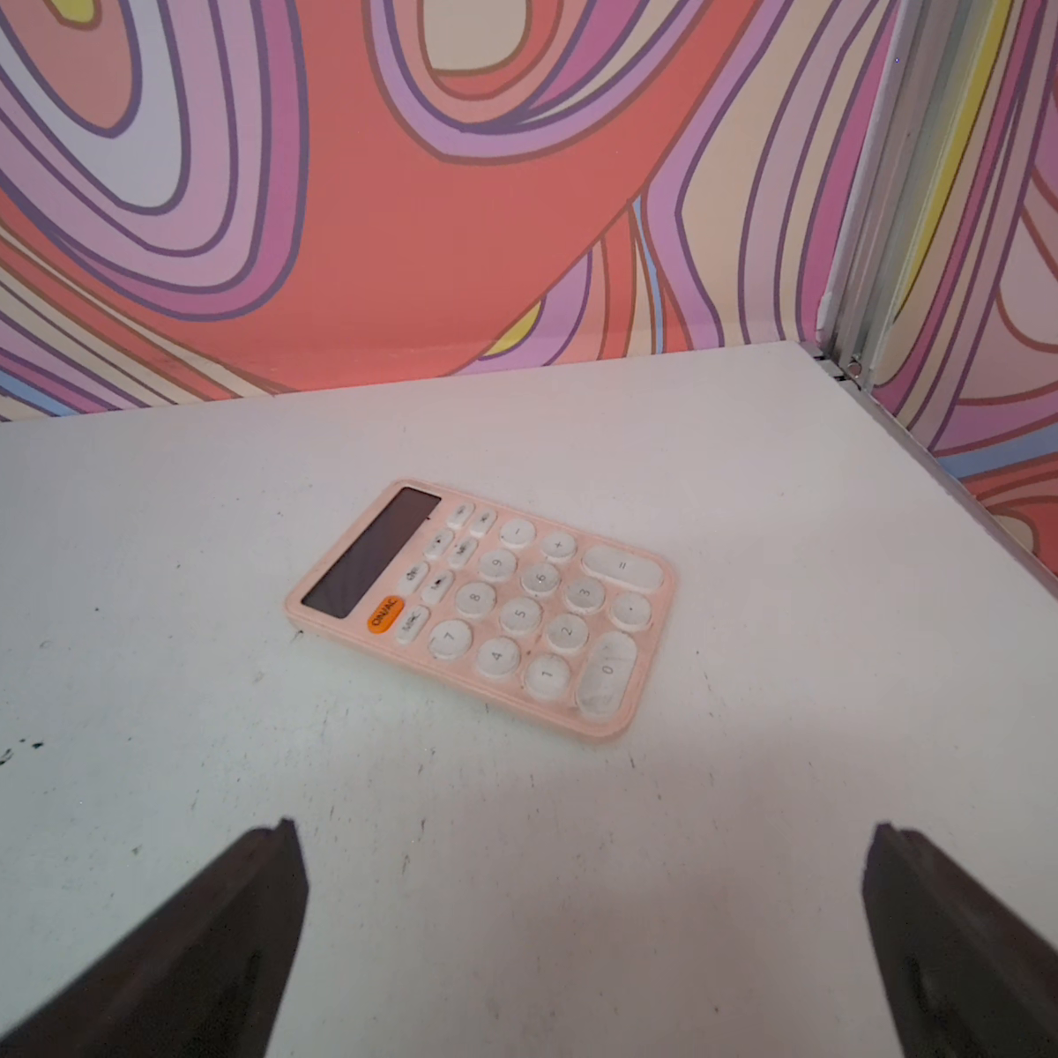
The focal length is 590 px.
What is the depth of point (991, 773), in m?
0.199
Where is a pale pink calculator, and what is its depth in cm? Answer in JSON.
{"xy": [502, 600], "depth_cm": 23.7}
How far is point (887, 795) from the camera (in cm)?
19.4
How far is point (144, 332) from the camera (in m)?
0.373
